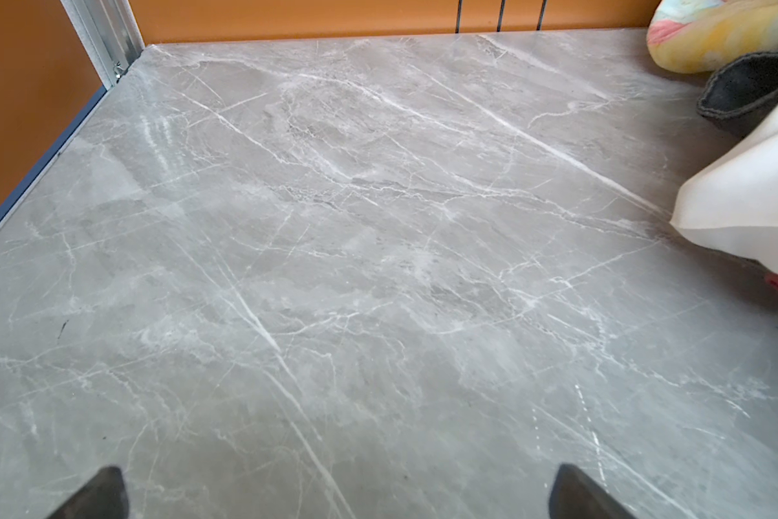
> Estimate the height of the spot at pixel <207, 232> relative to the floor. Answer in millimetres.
0
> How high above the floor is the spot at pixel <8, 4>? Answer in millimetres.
60
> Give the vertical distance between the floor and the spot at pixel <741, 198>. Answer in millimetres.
50
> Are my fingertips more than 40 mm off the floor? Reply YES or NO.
YES
